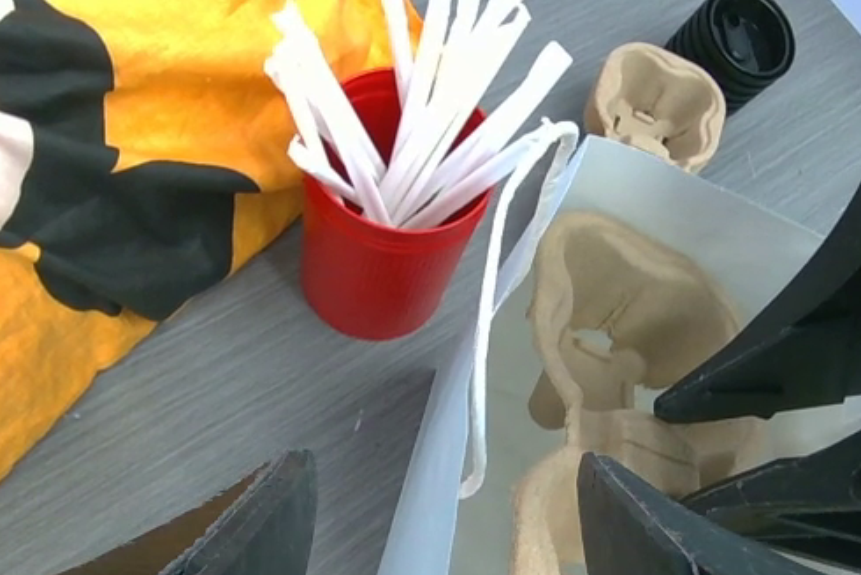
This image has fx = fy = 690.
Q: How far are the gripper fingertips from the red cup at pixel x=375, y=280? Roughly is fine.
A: 0.27 metres
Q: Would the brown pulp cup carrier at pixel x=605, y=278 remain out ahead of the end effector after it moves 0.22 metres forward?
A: No
